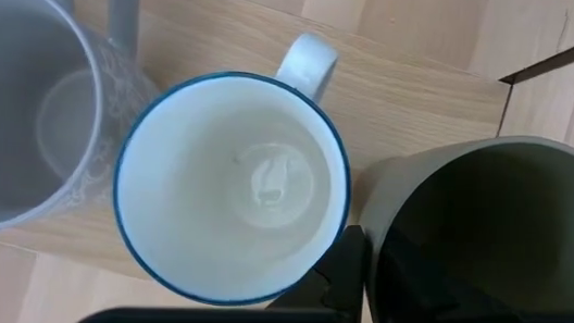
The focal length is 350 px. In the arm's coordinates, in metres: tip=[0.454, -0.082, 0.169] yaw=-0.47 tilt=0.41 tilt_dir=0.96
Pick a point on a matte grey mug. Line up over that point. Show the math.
Matte grey mug: pixel (69, 89)
Spot straight below the gripper: (338, 216)
Error right in the picture ~ -0.170 m
Error up in the picture ~ 0.082 m
Picture right, in the arm's axes = (cos(yaw), sin(yaw)) = (cos(-0.47), sin(-0.47)) = (0.892, -0.453)
Picture up, in the arm's axes = (-sin(yaw), cos(yaw)) = (0.453, 0.892)
Move = error right * picture right + error up * picture up = -0.170 * (0.892, -0.453) + 0.082 * (0.453, 0.892) = (-0.114, 0.150) m
New position = tip + move = (0.454, -0.082) + (-0.114, 0.150) = (0.340, 0.068) m
Length of the move = sqrt((-0.114)**2 + 0.150**2) = 0.188 m
Lined up already (within 0.02 m)? 0.188 >= 0.02, so no
